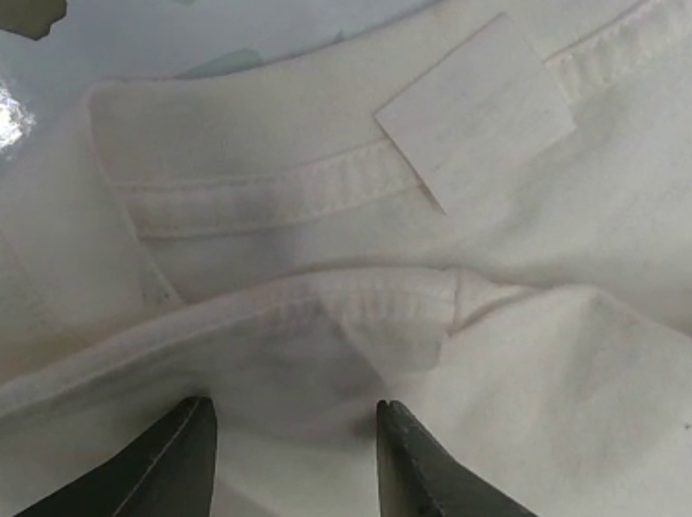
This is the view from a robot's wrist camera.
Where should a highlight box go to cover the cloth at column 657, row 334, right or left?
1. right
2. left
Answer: 1
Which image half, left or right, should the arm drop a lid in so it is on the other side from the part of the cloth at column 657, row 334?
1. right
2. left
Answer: 2
